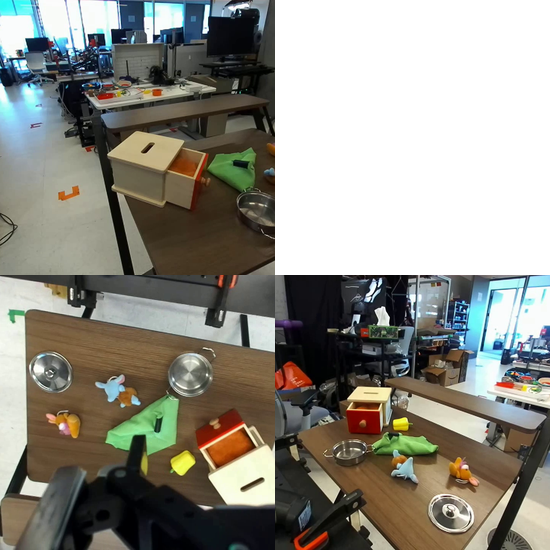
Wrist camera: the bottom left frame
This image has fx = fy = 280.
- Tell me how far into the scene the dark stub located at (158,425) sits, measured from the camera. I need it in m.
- approx. 0.661 metres
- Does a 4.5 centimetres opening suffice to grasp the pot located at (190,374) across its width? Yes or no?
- no
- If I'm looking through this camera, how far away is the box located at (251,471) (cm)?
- approx. 61.0 centimetres
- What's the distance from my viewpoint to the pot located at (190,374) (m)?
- approx. 0.654 metres
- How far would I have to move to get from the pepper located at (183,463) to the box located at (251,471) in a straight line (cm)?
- approx. 18.3 centimetres
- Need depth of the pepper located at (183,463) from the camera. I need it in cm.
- approx. 71.9 centimetres
